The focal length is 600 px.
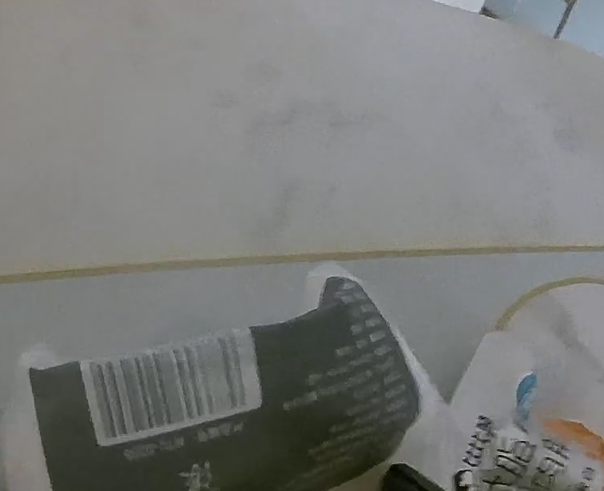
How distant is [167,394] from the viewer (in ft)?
0.33

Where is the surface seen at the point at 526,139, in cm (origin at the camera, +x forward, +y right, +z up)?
(36.8, 14.7, 7.1)

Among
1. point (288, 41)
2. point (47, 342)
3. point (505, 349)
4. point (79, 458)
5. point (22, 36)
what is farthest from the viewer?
point (288, 41)

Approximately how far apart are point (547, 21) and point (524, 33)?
7.733 feet

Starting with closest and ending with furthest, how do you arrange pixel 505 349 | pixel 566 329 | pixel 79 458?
pixel 79 458 < pixel 505 349 < pixel 566 329

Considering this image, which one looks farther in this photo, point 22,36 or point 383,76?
point 383,76

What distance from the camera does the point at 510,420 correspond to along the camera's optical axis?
0.625 feet

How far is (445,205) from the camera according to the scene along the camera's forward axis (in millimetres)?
286

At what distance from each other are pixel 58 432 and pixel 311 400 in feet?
0.16

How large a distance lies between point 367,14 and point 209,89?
7.48 inches

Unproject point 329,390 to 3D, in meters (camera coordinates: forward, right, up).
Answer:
(0.117, 0.006, -0.029)

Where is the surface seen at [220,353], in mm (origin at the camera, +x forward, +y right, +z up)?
(108, -15, -20)

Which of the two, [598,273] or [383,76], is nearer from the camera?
[598,273]

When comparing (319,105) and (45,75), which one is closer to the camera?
(45,75)

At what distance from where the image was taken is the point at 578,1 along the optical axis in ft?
7.62

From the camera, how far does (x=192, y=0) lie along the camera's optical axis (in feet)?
1.21

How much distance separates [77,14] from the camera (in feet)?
1.05

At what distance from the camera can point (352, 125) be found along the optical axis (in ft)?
1.01

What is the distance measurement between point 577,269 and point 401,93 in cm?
14.5

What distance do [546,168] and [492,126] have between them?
4.3 cm

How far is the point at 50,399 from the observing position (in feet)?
0.30

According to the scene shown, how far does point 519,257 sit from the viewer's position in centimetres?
27.7

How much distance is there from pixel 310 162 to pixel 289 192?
0.03 m
